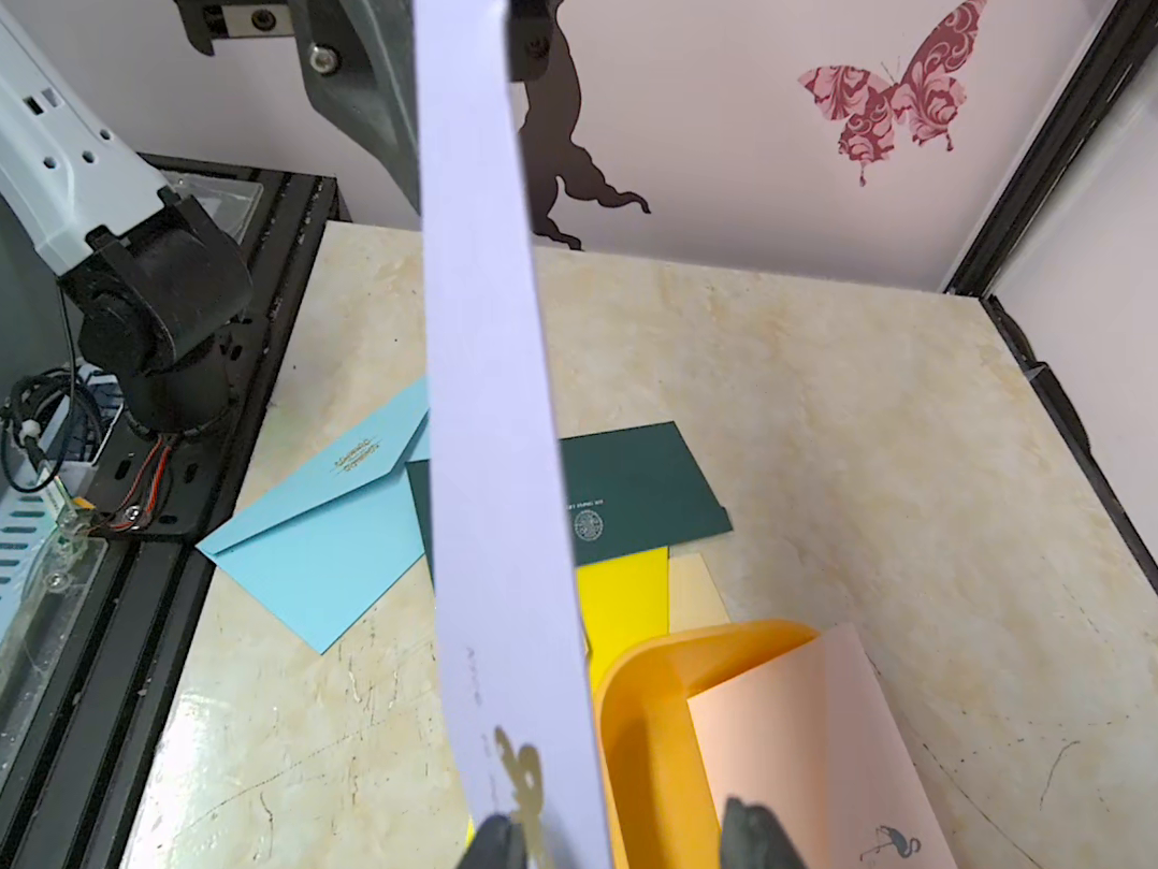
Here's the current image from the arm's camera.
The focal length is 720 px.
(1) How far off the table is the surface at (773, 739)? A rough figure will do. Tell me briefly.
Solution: Its height is 4 centimetres.
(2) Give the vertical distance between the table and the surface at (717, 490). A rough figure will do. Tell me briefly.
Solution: Its height is 0 centimetres.
